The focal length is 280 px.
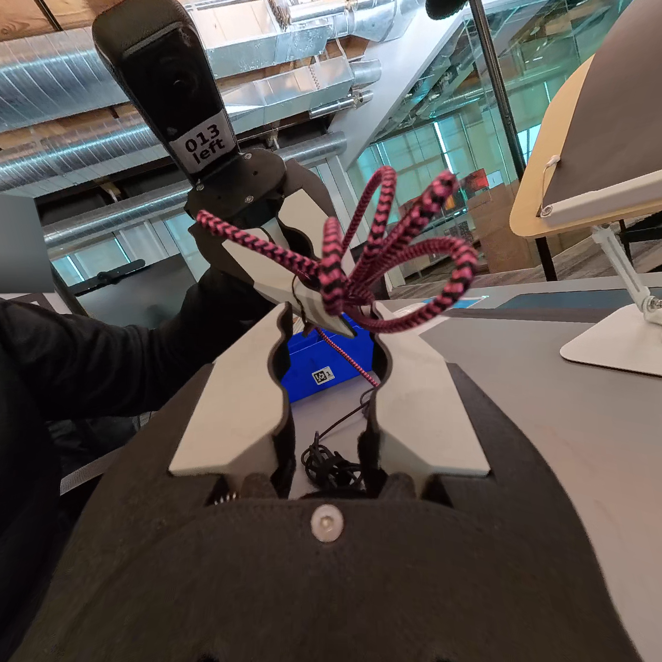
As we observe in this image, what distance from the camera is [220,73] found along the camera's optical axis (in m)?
2.446

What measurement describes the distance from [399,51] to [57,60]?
3164 millimetres

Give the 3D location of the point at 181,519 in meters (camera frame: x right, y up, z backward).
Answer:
(-0.028, -0.035, -0.051)

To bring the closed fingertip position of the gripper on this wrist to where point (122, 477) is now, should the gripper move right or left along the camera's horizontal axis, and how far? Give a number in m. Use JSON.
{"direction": "left", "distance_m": 0.045}

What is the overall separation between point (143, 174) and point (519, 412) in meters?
5.393

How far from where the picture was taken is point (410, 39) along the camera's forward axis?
2932mm

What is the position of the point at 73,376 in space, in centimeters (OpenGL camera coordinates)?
(-31.0, -5.5, -33.4)

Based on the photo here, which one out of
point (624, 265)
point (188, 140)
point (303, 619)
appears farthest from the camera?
point (624, 265)

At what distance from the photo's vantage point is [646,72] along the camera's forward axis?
28.0cm

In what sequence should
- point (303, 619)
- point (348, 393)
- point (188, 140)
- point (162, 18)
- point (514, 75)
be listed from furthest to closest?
1. point (514, 75)
2. point (348, 393)
3. point (188, 140)
4. point (162, 18)
5. point (303, 619)

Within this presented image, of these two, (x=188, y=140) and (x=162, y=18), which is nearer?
(x=162, y=18)

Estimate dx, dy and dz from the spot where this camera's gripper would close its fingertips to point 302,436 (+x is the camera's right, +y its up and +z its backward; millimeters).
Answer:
(-47, -186, -298)

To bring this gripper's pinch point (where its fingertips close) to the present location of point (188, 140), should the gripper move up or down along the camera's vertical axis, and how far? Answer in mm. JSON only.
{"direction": "up", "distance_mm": 103}

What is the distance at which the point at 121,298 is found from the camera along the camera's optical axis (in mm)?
3342

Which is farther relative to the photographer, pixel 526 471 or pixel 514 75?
pixel 514 75

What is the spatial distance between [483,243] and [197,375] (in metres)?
3.990

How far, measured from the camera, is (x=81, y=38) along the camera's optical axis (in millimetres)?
1887

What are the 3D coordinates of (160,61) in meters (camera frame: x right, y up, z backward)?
(-0.081, 0.128, -0.132)

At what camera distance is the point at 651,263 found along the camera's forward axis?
77.66 inches

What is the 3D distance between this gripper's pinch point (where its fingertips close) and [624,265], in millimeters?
392

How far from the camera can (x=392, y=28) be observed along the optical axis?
2.803 metres

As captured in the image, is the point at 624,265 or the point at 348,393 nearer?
the point at 624,265

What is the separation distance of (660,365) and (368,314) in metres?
0.342

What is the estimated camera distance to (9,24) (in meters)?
2.026

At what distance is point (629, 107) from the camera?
0.283m

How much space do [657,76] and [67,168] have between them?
12.747 feet

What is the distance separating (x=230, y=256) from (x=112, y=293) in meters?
4.064
